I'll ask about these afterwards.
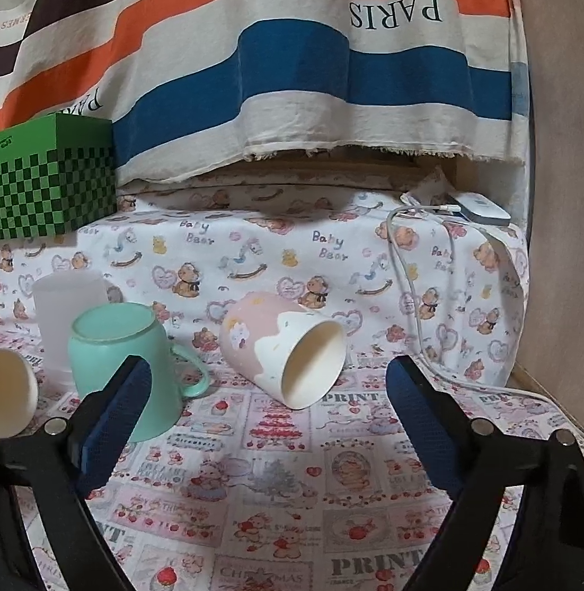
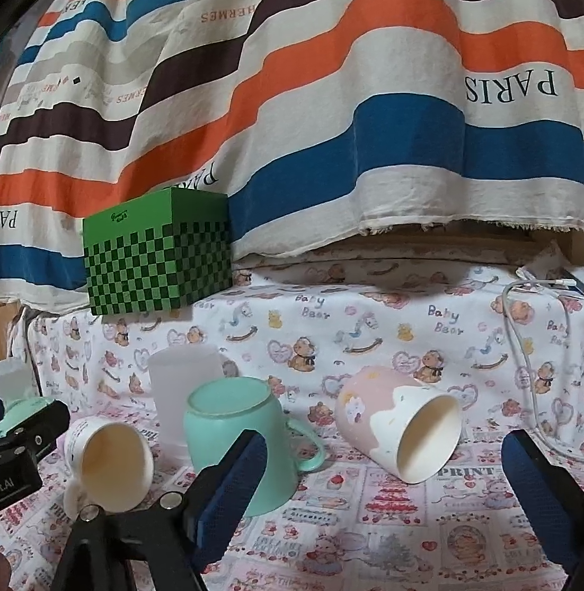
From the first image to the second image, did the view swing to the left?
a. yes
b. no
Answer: a
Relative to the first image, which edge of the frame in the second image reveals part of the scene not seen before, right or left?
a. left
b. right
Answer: a
